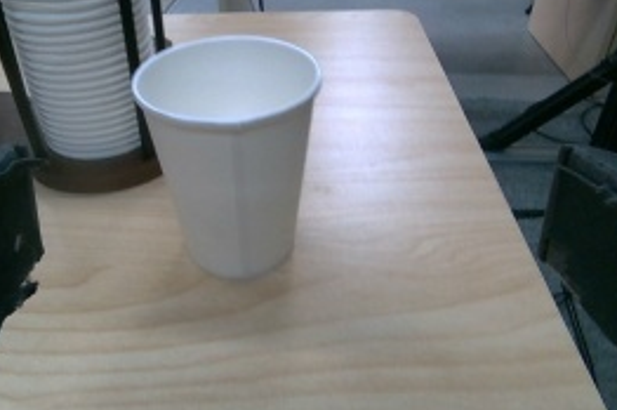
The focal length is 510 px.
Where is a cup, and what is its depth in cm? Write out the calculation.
Position in the image: (224, 90)
Opposite edges: (212, 39), (287, 258)
Size in pixels = sqrt((287 - 212)^2 + (258 - 39)^2) = 231 px
True size ≈ 10.7 cm
Depth = focal length * true size / size in pixels = 510 * 10.7 / 231 = 23.6 cm
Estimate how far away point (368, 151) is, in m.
0.310
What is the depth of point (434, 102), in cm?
35.5
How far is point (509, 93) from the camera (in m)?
1.648
